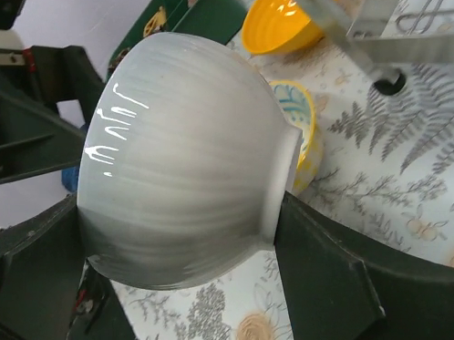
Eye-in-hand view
Question: How far from the camera would you say the green tray is?
Answer: Approximately 51.9 cm

Question: Is the white bowl at <188, 169> more than 9 cm wide, edge to edge? Reply YES or NO.
Answer: NO

Question: Say the depth of the white bowl at <188, 169>.
Answer: Approximately 11.4 cm

